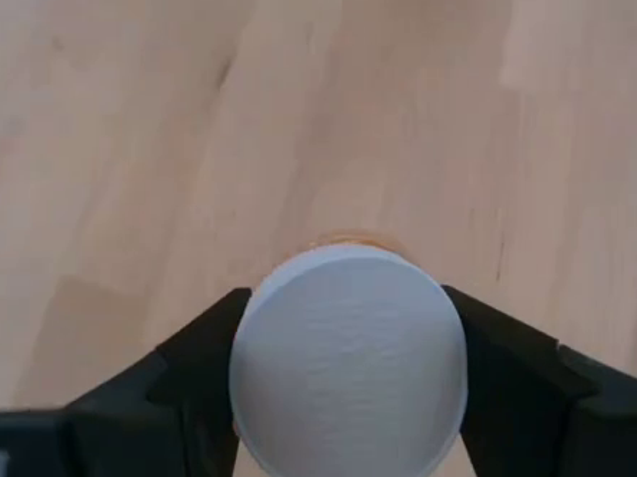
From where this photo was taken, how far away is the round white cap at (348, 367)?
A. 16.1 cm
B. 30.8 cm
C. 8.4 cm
C. 8.4 cm
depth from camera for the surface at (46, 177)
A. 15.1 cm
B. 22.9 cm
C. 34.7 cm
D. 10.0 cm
B. 22.9 cm
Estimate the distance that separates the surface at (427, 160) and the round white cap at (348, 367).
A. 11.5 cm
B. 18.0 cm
B. 18.0 cm
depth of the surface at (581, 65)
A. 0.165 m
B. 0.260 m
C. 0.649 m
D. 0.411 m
B. 0.260 m
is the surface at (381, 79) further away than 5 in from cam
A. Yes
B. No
A. Yes
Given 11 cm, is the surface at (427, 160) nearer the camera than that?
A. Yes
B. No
B. No
